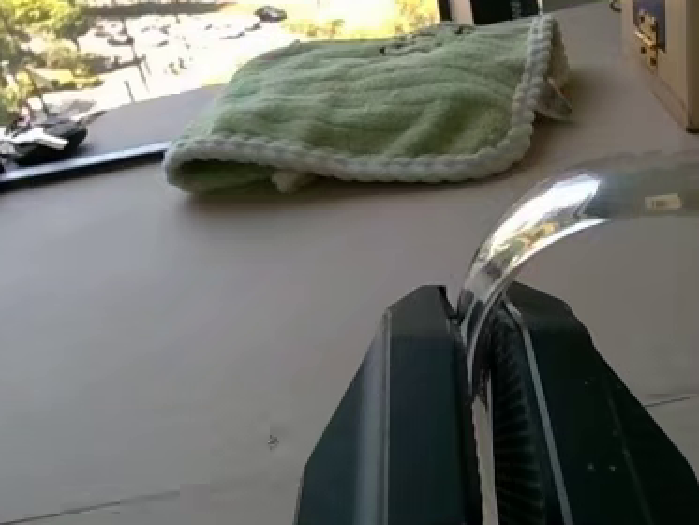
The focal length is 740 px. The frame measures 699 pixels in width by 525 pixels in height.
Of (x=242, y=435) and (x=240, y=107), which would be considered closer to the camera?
(x=242, y=435)

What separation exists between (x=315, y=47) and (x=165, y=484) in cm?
27.9

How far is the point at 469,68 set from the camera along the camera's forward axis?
0.361 meters

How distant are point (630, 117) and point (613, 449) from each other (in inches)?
12.52

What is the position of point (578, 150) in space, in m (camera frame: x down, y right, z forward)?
(-0.051, 0.104, 0.330)

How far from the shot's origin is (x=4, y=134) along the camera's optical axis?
53.1 cm

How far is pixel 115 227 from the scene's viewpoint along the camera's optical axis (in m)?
0.397

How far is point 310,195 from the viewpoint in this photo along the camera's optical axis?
1.201ft

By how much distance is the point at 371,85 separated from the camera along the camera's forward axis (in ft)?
1.214

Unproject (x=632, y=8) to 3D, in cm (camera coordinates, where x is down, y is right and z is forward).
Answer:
(-12.9, 14.4, 36.5)

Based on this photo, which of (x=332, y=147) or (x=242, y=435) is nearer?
(x=242, y=435)

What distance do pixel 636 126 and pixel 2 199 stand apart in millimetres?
387

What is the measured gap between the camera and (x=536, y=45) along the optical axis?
1.218ft

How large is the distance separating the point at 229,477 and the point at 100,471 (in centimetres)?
4.6

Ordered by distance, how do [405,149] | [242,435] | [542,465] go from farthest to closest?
[405,149], [242,435], [542,465]

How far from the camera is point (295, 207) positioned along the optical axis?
361 millimetres

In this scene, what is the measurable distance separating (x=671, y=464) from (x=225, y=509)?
155 millimetres

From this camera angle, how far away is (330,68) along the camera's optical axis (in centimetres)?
39.1

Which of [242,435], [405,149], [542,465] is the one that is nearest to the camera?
[542,465]

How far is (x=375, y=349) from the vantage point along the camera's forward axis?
0.079m

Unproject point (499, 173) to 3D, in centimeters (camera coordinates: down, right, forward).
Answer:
(-4.0, 6.9, 33.3)

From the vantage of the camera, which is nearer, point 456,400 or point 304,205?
point 456,400

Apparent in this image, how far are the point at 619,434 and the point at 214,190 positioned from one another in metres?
0.354
